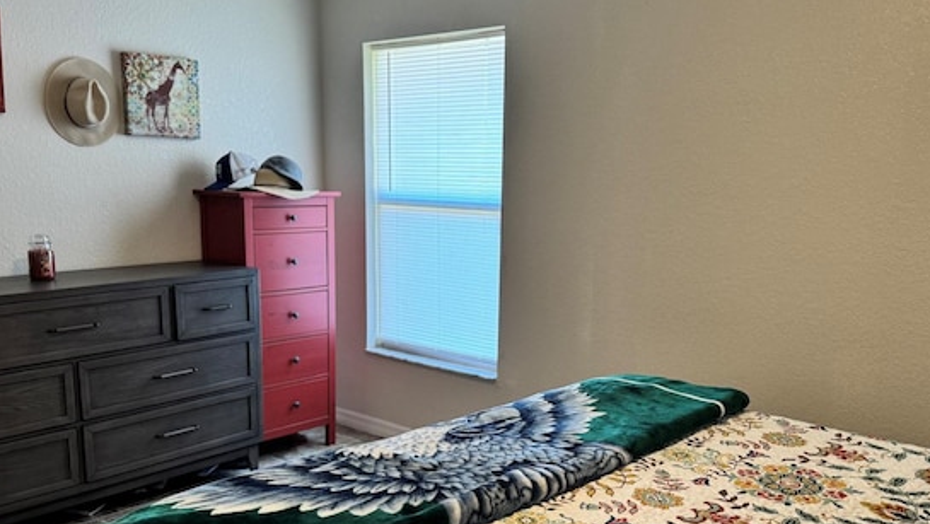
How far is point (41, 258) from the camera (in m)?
2.883
